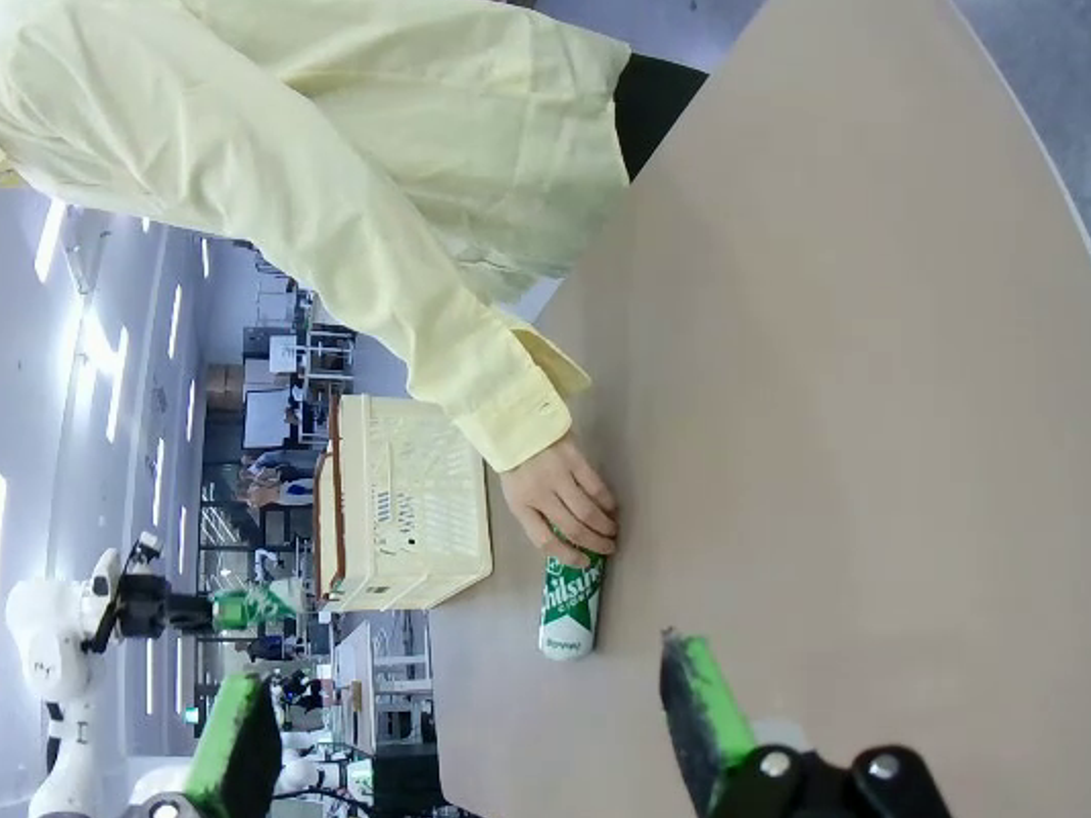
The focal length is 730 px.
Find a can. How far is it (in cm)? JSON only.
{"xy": [568, 608], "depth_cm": 65.5}
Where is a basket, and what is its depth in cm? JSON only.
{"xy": [401, 479], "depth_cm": 96.4}
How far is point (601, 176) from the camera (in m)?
0.710
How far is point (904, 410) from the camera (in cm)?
33.5
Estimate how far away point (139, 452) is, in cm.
488.6
